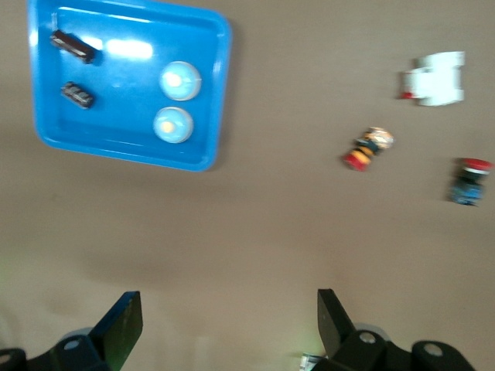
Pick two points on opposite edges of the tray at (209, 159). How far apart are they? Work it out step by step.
True size ~ 33.8 cm
Opposite edges: (31, 67), (224, 92)
Size in the image = sqrt((224 - 31)**2 + (92 - 67)**2) = 195 px
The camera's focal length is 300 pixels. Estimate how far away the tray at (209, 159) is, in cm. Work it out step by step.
Depth = focal length * true size / size in the image = 300 * 33.8 / 195 = 52.0 cm
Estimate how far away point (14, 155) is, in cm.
59.8
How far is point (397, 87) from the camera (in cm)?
50.3
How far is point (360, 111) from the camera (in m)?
0.52
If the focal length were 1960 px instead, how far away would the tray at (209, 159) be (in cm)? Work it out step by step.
Depth = focal length * true size / size in the image = 1960 * 33.8 / 195 = 339.7 cm
